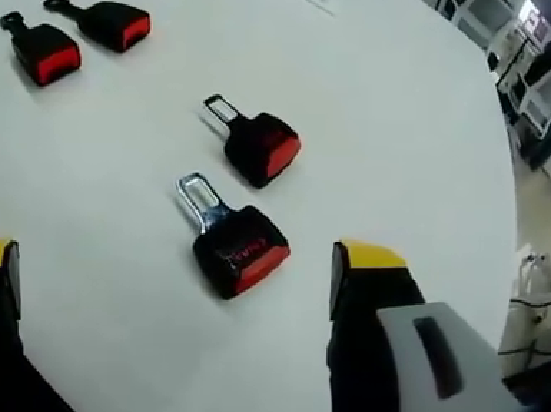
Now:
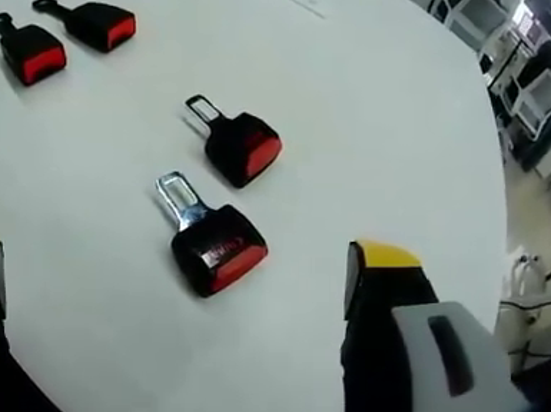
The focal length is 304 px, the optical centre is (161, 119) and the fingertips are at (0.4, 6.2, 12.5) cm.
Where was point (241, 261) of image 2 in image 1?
[264, 262]
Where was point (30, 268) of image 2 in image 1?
[45, 269]
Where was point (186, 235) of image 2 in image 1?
[209, 237]
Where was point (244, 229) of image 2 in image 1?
[266, 230]
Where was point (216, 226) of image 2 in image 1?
[239, 228]
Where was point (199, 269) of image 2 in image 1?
[223, 271]
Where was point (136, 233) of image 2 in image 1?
[156, 235]
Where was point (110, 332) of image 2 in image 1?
[130, 334]
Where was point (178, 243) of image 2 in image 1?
[200, 245]
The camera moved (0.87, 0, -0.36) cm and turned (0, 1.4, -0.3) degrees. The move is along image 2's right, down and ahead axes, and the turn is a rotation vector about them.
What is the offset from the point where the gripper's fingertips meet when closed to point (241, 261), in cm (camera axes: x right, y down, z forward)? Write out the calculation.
Match in image 1: (264, 262)
Lens distortion: too large to triangulate
Estimated depth ≈ 17.2 cm
Right of the camera ≈ 5.0 cm
Down from the camera ≈ 8.9 cm
Offset = (right, down, depth) - fingertips = (5.0, 8.9, 17.2) - (0.4, 6.2, 12.5) = (4.6, 2.7, 4.7) cm
If I closed now, would that point be between the fingertips? no
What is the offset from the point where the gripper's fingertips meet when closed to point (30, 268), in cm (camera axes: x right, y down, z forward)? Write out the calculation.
Match in image 1: (45, 269)
Lens distortion: too large to triangulate
Estimated depth ≈ 17.3 cm
Right of the camera ≈ -8.8 cm
Down from the camera ≈ 10.0 cm
Offset = (right, down, depth) - fingertips = (-8.8, 10.0, 17.3) - (0.4, 6.2, 12.5) = (-9.2, 3.8, 4.8) cm
If I closed now, would that point be between the fingertips? no
